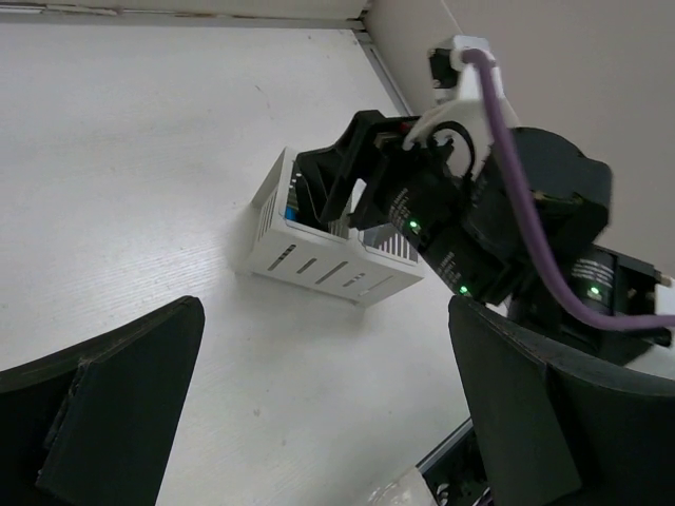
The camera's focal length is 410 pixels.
Q: Need the closer of the point at (207, 108) and the point at (13, 177) to the camera.
A: The point at (13, 177).
Q: Need the closer of the point at (331, 284) and the point at (367, 128) to the camera.
A: The point at (367, 128).
Q: Need the closer of the point at (552, 191) and the point at (45, 386) to the camera.
A: The point at (45, 386).
Q: Where along the depth axis is the point at (635, 34), counting from the camera? (Unit: cm) Round it.
A: 53 cm.
Q: how far apart the point at (331, 284) and the point at (552, 191)
(Unit: cm) Round it.
A: 33 cm.
Q: What's the straight distance from the point at (367, 128) over to the point at (13, 177)? (Unit: cm) Round it.
A: 39 cm.
Q: Straight-line distance, the point at (207, 108) to the point at (45, 386)? (Unit: cm) Round it.
A: 56 cm.
